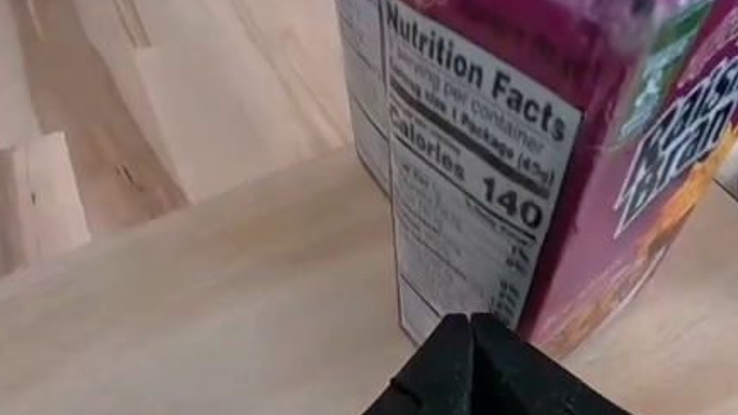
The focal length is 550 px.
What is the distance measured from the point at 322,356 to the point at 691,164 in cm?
11.0

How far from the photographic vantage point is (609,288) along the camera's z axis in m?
0.13

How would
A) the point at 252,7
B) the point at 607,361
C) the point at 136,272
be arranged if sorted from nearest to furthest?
the point at 607,361, the point at 136,272, the point at 252,7

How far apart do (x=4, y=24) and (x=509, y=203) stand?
38.1 centimetres

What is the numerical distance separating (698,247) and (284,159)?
0.19 metres

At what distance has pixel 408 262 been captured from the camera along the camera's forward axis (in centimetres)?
13.2

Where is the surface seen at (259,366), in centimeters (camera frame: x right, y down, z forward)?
(-3.2, 4.6, 16.2)

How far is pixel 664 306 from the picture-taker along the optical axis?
0.16 m

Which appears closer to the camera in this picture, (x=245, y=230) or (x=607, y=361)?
(x=607, y=361)

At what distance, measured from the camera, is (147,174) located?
0.913 feet

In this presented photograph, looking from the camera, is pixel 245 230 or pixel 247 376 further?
pixel 245 230

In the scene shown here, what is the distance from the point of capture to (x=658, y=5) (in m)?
0.06

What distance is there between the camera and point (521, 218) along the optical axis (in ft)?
0.30

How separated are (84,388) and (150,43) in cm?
24.0

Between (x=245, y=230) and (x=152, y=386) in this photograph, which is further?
(x=245, y=230)

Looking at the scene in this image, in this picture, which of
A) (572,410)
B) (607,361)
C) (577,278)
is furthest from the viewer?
(607,361)

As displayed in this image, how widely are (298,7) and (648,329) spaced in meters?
0.29

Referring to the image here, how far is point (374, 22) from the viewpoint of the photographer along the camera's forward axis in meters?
0.13

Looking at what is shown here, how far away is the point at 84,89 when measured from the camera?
0.32 meters

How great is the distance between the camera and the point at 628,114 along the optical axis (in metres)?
0.07

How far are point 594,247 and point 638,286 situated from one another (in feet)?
0.24

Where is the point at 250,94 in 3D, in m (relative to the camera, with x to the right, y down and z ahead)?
(-0.063, -0.061, 0.312)

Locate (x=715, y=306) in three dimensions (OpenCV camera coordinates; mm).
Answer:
(109, 31, 163)
